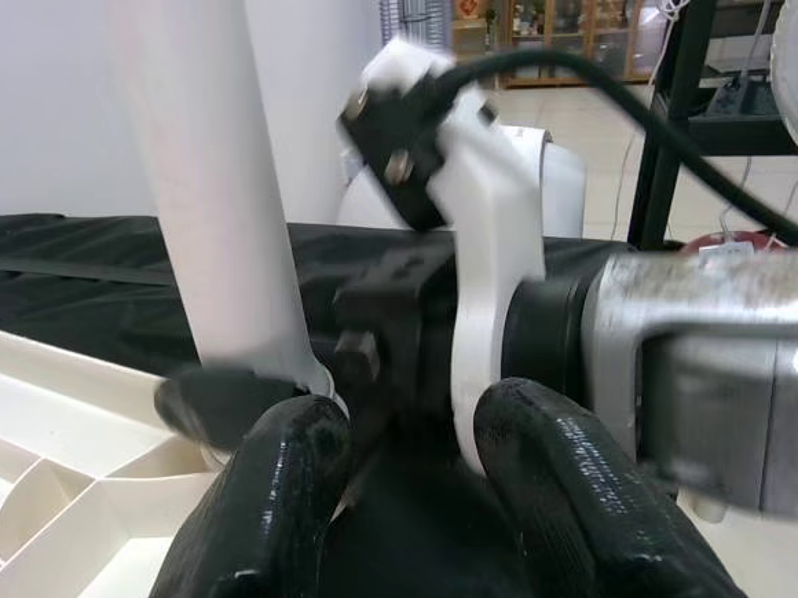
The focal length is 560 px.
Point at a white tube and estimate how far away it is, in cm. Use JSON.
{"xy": [185, 54], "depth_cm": 13.3}
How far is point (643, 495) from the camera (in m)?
0.063
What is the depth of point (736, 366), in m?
0.111
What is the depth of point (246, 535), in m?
0.061
